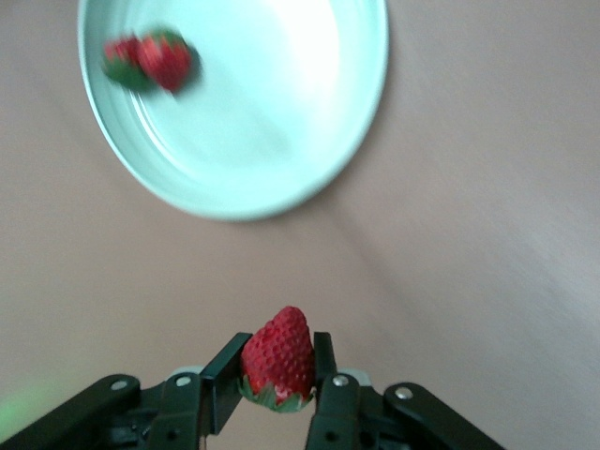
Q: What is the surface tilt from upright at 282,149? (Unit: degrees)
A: 81°
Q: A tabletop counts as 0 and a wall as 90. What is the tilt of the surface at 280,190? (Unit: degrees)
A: 35°
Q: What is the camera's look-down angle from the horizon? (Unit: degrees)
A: 70°
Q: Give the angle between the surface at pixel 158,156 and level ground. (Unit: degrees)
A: 30°
